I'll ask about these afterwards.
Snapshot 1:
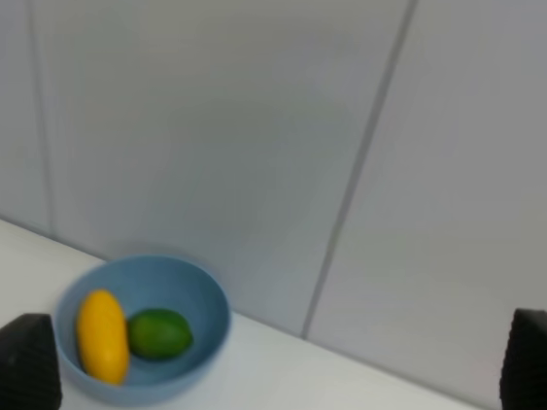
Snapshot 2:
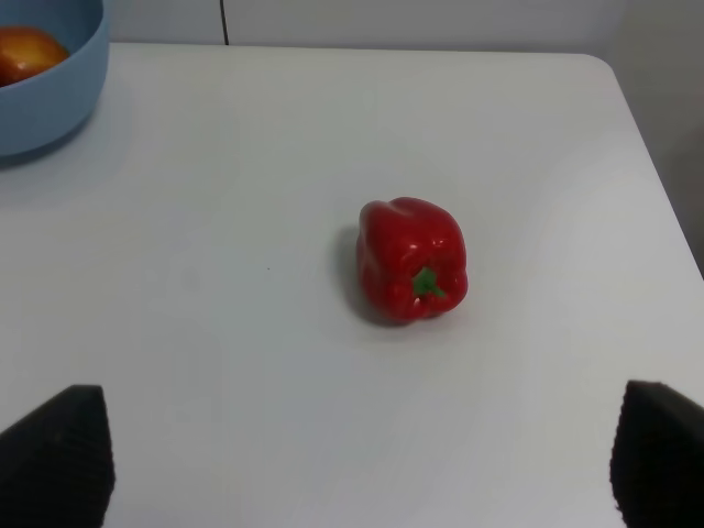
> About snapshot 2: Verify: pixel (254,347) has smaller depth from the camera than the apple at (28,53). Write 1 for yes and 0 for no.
1
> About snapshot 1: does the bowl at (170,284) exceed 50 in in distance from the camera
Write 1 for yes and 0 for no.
0
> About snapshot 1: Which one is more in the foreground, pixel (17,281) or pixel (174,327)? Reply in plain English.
Between pixel (174,327) and pixel (17,281), the nearer to the camera turns out to be pixel (174,327).
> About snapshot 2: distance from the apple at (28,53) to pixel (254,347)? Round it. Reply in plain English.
The distance separating the apple at (28,53) and pixel (254,347) is roughly 12 in.
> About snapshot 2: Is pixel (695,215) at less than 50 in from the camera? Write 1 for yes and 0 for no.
1
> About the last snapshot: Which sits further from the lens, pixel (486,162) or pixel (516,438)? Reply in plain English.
Given pixel (516,438) and pixel (486,162), the farther one from the lens is pixel (486,162).
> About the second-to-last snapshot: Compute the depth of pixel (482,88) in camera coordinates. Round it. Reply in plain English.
Pixel (482,88) is at a depth of 19 in.
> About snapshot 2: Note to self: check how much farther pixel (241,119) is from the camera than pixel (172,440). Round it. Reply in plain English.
The front-to-back separation from pixel (172,440) back to pixel (241,119) is 7 in.
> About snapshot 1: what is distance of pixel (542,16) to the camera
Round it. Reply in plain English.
Looking through the camera, pixel (542,16) is about 17 in away.
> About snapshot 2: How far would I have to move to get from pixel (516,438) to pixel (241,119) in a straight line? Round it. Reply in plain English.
Measured point to point, pixel (516,438) and pixel (241,119) are 14 in apart.
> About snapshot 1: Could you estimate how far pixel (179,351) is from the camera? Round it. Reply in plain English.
The picture puts pixel (179,351) at a depth of 26 in.
